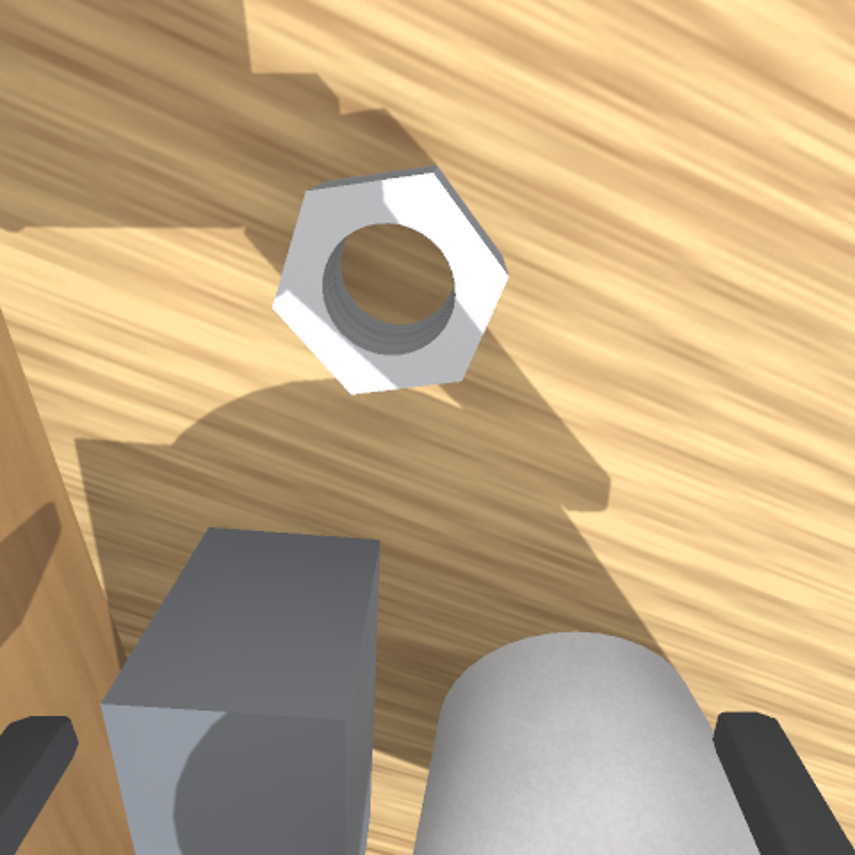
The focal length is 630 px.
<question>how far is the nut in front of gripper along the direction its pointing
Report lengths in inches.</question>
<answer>~0.9 inches</answer>
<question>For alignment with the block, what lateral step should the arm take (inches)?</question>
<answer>Left: 0.7 inches</answer>
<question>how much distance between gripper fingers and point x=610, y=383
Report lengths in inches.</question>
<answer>~2.3 inches</answer>
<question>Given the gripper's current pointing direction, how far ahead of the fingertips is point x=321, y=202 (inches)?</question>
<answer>~0.7 inches</answer>
